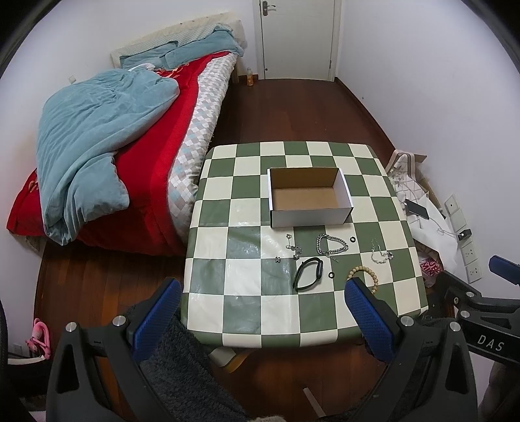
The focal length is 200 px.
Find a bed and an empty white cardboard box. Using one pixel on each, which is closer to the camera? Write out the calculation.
Bed: at (136, 136), depth ≈ 59.4 cm
Empty white cardboard box: at (309, 221), depth ≈ 43.9 cm
Compare the depths: 43.9 < 59.4
Answer: empty white cardboard box
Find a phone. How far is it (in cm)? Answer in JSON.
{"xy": [418, 209], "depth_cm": 73.6}
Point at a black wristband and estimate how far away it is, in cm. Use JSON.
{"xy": [308, 273], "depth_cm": 40.0}
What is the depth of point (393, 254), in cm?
40.5
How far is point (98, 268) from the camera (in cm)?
86.6
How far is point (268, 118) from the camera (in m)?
1.470
